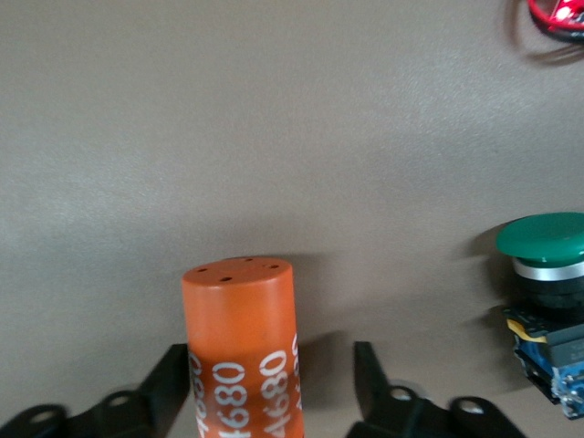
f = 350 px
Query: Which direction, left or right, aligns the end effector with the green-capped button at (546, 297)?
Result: Right!
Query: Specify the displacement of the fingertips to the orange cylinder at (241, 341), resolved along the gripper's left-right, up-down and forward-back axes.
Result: Head 0.9 cm to the left, 2.2 cm up and 3.5 cm back.
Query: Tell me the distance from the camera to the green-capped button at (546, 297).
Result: Its depth is about 14.4 cm.
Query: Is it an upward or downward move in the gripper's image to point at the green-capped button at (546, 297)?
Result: Move the hand up.
